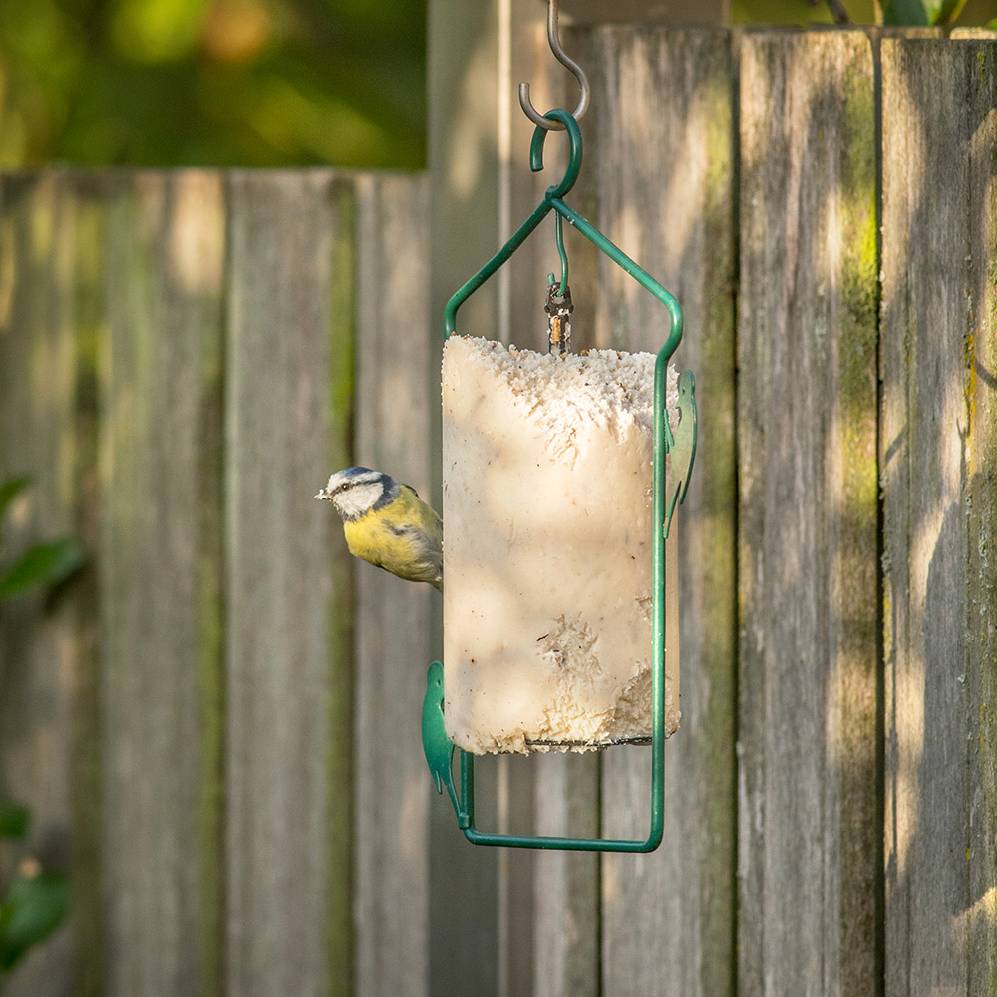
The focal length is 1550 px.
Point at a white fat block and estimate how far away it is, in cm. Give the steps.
Position in the image: (550, 548)
Endpoints: (544, 354), (556, 746)
Apparent size = sqrt((556 - 544)^2 + (746 - 354)^2) = 392 px
True size: about 11.7 cm
Distance from the camera = focal length * true size / apparent size = 1550 * 11.7 / 392 = 46.3 cm
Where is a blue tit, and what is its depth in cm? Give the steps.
Position in the image: (388, 523)
Endpoints: (334, 474), (442, 575)
Apparent size = sqrt((442 - 334)^2 + (575 - 474)^2) = 148 px
True size: about 5.2 cm
Distance from the camera = focal length * true size / apparent size = 1550 * 5.2 / 148 = 54.5 cm
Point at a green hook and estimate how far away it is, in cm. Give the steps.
Position in the image: (571, 154)
Endpoints: (557, 197), (559, 108)
Apparent size = sqrt((559 - 557)^2 + (197 - 108)^2) = 89 px
True size: about 2.6 cm
Distance from the camera = focal length * true size / apparent size = 1550 * 2.6 / 89 = 45.3 cm
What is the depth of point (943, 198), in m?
0.589
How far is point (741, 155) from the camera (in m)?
0.611
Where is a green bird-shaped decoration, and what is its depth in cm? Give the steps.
Position in the image: (681, 447)
Endpoints: (667, 534), (691, 371)
Apparent size = sqrt((691 - 667)^2 + (534 - 371)^2) = 165 px
True size: about 4.9 cm
Distance from the camera = focal length * true size / apparent size = 1550 * 4.9 / 165 = 46.0 cm
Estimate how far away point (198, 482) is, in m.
0.714
